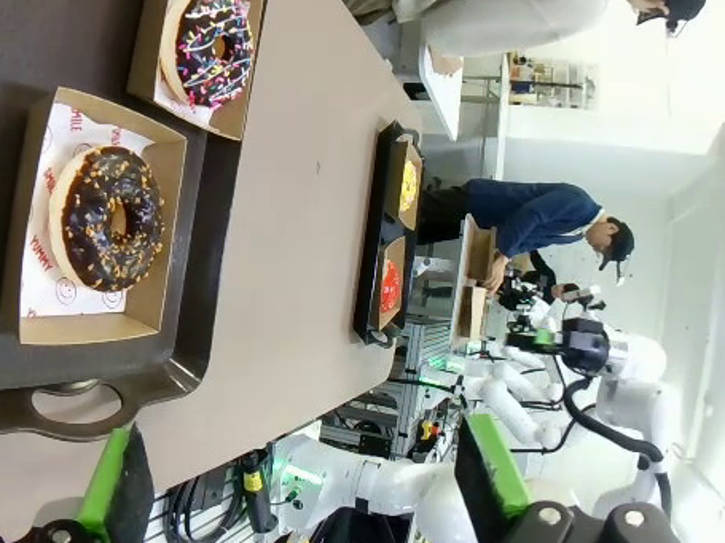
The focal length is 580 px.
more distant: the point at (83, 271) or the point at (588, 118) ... point at (588, 118)
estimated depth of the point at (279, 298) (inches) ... 27
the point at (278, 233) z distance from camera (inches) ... 26
